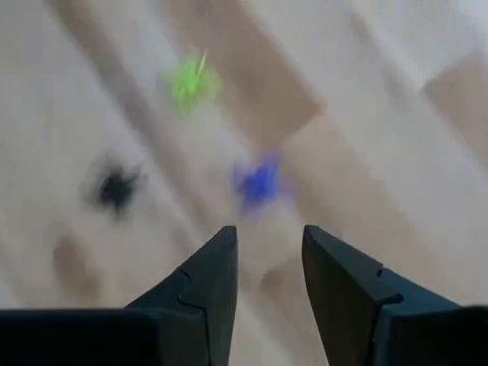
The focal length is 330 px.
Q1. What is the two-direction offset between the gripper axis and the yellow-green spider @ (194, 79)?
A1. Left 4 cm / up 5 cm

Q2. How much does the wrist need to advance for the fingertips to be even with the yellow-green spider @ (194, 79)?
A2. 9 cm

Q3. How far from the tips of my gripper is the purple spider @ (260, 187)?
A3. 6 cm

